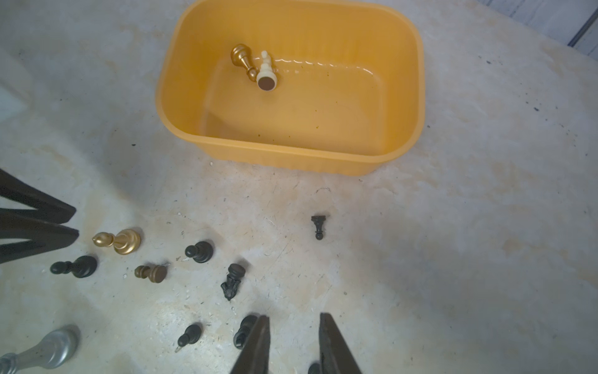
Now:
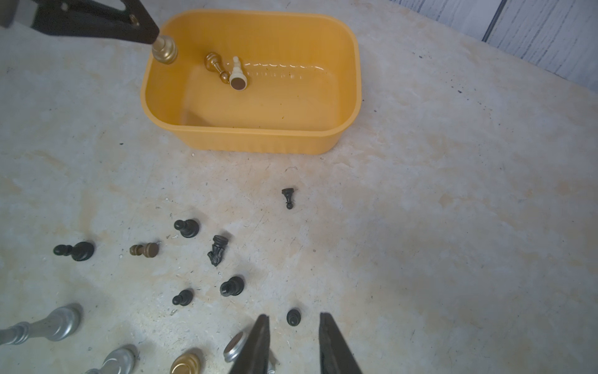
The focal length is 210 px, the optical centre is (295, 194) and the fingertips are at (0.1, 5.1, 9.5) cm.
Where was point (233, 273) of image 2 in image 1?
[249, 310]
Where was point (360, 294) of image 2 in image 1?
[398, 353]
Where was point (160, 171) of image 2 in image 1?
[174, 180]
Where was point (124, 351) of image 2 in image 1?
out of view
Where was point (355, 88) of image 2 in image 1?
[417, 103]
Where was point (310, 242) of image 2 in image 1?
[341, 283]
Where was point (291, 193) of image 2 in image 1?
[322, 221]
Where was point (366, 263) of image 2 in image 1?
[407, 316]
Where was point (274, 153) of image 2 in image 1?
[304, 170]
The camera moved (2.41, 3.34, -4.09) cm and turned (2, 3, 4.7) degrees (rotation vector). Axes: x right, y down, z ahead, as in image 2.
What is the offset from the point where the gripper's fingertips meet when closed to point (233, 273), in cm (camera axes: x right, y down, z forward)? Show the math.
In image 1: (249, 310)
Lens distortion: small
Corrected for the turn = (249, 310) rotated by (-2, -3, -4.7) degrees = (247, 325)
Disparity in y = 325 - 273 = 52 px
Pixels from centre = 325 - 194 = 131 px
Depth = (focal length · move down - pixels from centre · move ahead) / disparity = (210 · 3.34 - 131 · (-4.09)) / 52 = (701.4 - (-535.79)) / 52 = 1237.19 / 52 = 23.8 cm
Right of the camera ≈ -7.0 cm
Down from the camera ≈ 8.3 cm
From the fingertips = (right, down, depth) - fingertips = (-7.0, 8.3, 23.8) - (0.1, 5.1, 9.5) = (-7.1, 3.2, 14.3) cm
Would the fingertips close on that exact spot? no
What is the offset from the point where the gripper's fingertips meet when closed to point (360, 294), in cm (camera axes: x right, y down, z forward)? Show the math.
In image 1: (398, 353)
Lens distortion: small
Corrected for the turn = (398, 353) rotated by (-2, -3, -4.7) degrees = (400, 352)
Disparity in y = 352 - 294 = 58 px
Pixels from centre = 352 - 194 = 158 px
Depth = (focal length · move down - pixels from centre · move ahead) / disparity = (210 · 3.34 - 158 · (-4.09)) / 58 = (701.4 - (-646.22)) / 58 = 1347.62 / 58 = 23.2 cm
Right of the camera ≈ 7.3 cm
Down from the camera ≈ 10.3 cm
From the fingertips = (right, down, depth) - fingertips = (7.3, 10.3, 23.2) - (0.1, 5.1, 9.5) = (7.2, 5.2, 13.7) cm
Would the fingertips close on that exact spot? no
